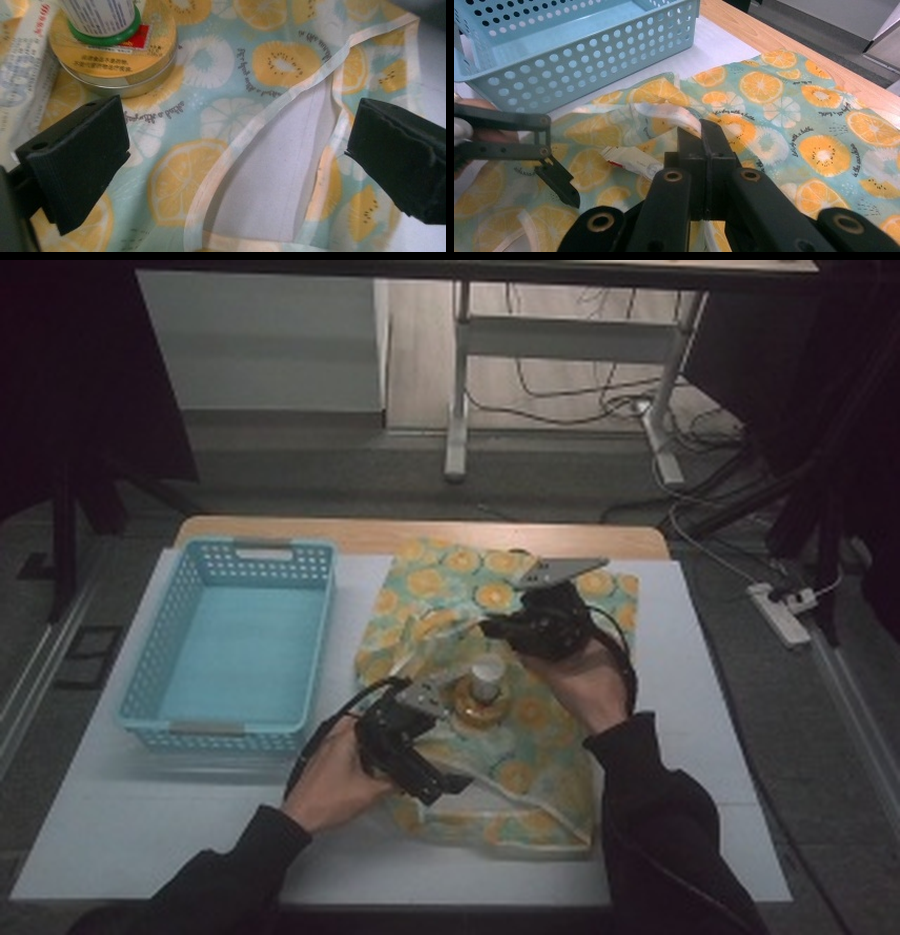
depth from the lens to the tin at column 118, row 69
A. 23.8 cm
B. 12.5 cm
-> B
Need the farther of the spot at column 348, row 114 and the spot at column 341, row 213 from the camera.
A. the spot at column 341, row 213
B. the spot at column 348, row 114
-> B
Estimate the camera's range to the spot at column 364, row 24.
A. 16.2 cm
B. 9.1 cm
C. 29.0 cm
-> A
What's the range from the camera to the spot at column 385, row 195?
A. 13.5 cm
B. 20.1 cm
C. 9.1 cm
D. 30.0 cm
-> A
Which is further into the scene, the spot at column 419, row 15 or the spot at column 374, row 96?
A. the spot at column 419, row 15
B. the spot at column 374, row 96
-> A
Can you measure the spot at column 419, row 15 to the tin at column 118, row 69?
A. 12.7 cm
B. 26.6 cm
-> B
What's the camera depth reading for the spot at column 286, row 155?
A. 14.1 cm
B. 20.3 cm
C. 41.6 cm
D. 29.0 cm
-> A
